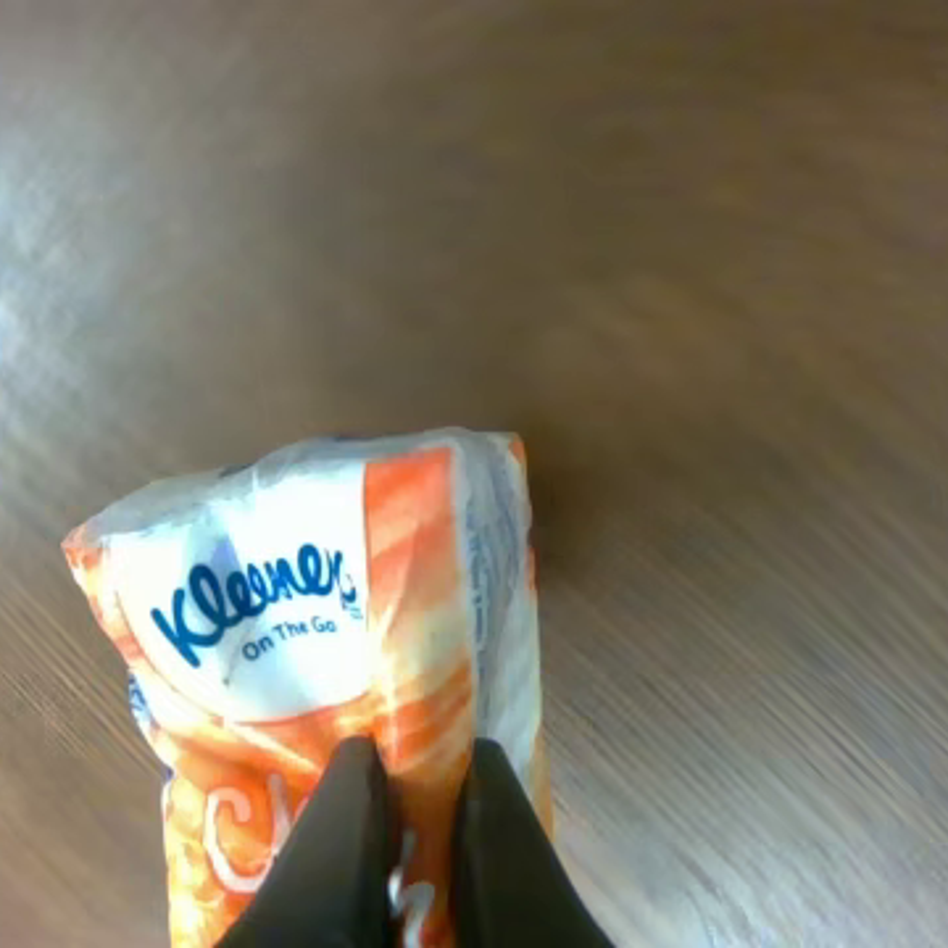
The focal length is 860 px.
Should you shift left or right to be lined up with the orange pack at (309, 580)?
Left
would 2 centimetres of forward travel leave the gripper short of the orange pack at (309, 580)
No
